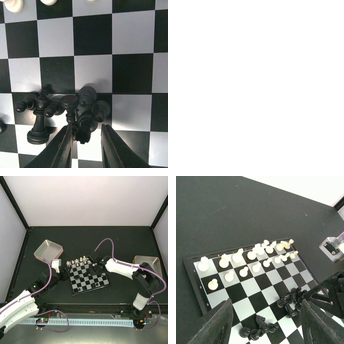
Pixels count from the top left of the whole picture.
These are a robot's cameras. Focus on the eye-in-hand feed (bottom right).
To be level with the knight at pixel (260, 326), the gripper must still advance 0.09 metres.
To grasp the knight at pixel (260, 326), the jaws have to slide left.
